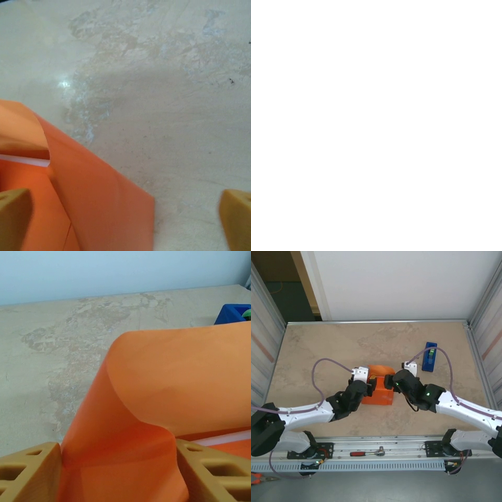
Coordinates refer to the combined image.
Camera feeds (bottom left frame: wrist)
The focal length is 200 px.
**need to line up on the dispenser @ <236, 312>, how much each way
Give it in centimetres. Number only. Positive means left and up.**
-23.0, 1.1

**Find: distance between gripper tips and the paper @ <181, 381>. Give it in centimetres. Number only.**
4.4

**In gripper-forward terms, how far away is the dispenser @ <236, 312> from the tips? Give it in centimetres. Number only.**
31.9

